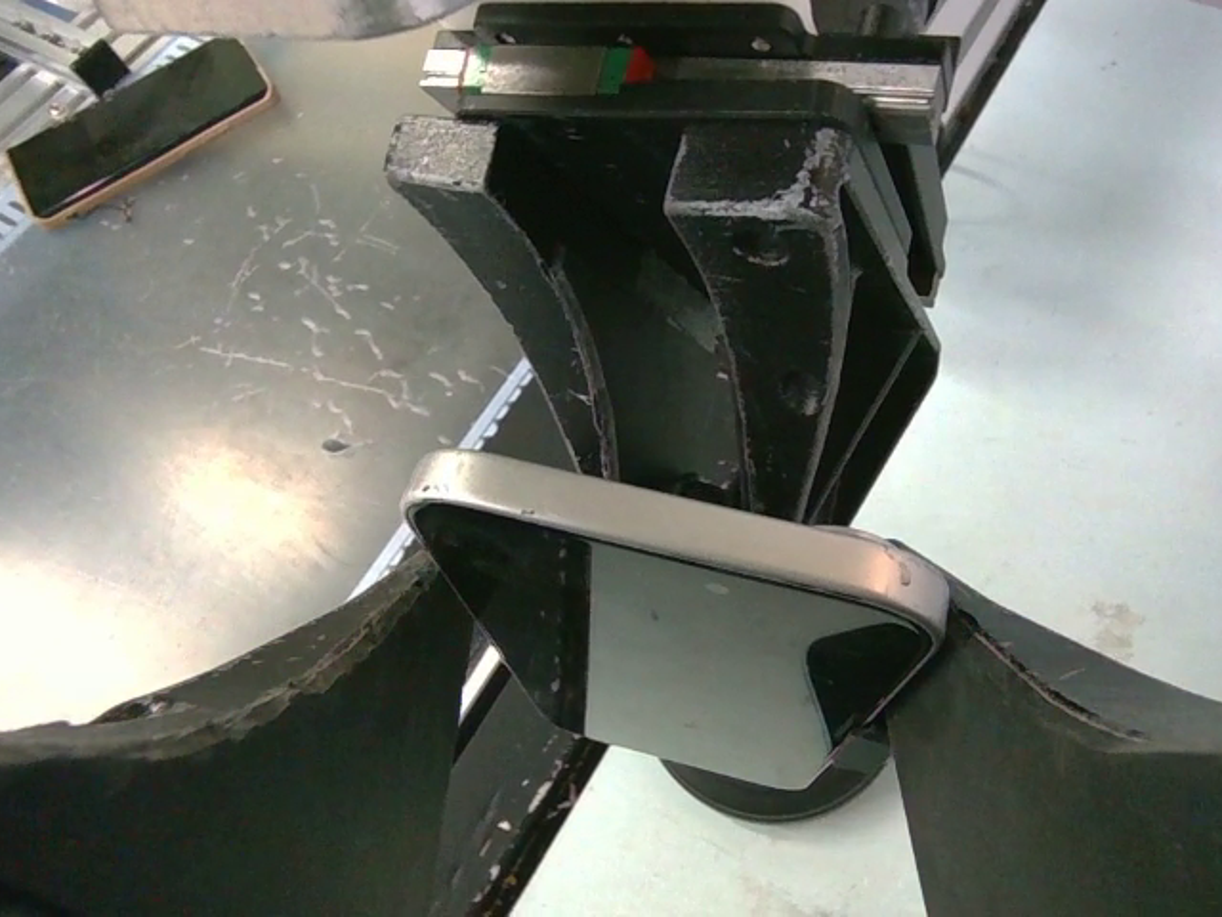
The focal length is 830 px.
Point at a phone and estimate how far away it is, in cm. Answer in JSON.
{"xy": [174, 109], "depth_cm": 51.6}
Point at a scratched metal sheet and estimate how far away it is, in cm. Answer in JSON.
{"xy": [123, 516], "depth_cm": 41.2}
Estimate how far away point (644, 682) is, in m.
0.129
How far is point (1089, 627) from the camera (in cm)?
35.2
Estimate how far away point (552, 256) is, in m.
0.133
